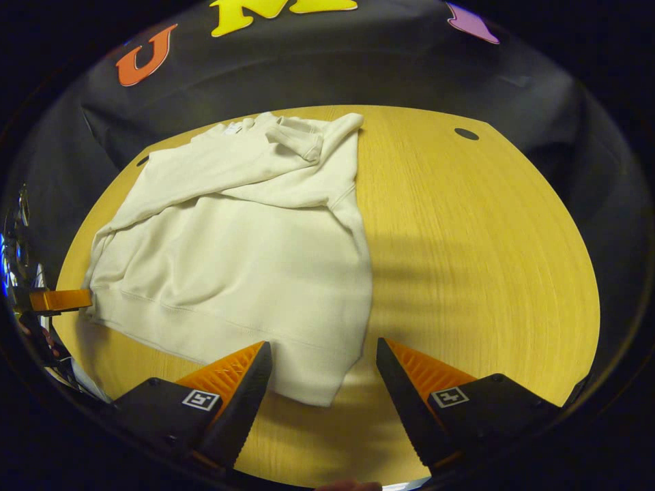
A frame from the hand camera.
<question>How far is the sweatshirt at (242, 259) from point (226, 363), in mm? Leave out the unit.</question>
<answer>111</answer>
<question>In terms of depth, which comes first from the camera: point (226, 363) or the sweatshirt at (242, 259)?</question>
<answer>point (226, 363)</answer>
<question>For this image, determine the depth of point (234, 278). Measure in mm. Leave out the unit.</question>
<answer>182</answer>
